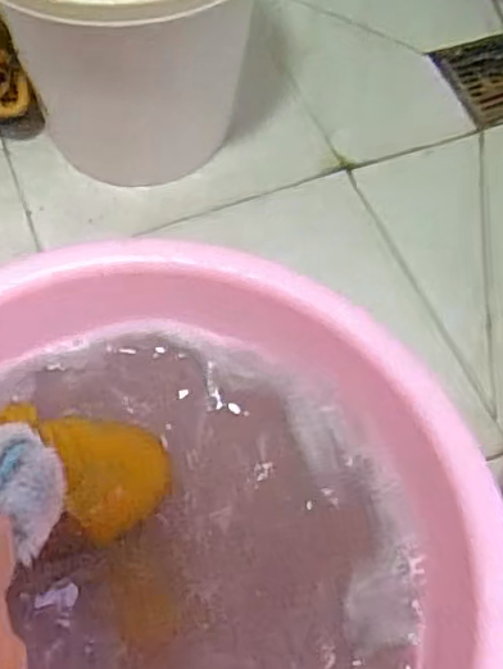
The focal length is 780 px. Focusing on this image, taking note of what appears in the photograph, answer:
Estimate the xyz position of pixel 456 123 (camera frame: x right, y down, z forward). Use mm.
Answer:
(205, -213, 792)

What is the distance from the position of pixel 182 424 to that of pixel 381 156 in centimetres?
36.1

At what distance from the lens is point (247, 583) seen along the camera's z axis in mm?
521

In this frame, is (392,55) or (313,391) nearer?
(313,391)

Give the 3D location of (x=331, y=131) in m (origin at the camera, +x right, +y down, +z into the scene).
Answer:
(0.079, -0.202, 0.774)

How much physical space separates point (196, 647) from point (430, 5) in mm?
692

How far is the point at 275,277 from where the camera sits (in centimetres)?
52.6

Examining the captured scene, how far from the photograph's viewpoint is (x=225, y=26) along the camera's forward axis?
628 millimetres

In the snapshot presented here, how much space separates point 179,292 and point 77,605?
217 millimetres

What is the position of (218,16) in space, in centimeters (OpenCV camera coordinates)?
(-2.6, -25.8, 61.8)

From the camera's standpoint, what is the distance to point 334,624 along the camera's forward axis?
19.94 inches

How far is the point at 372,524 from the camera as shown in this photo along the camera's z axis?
1.711 ft

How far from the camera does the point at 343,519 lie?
0.528 metres

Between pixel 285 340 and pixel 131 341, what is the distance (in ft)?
0.375

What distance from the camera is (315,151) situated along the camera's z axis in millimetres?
755

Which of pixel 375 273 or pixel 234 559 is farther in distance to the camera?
pixel 375 273

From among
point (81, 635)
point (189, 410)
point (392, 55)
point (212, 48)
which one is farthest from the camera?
point (392, 55)

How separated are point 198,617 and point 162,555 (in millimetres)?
45

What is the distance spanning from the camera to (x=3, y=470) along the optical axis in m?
0.426

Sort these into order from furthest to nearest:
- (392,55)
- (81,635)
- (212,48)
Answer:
(392,55)
(212,48)
(81,635)

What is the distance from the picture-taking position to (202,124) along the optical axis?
71.4 centimetres

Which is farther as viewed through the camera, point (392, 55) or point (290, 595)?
point (392, 55)

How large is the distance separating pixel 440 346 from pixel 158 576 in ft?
1.026
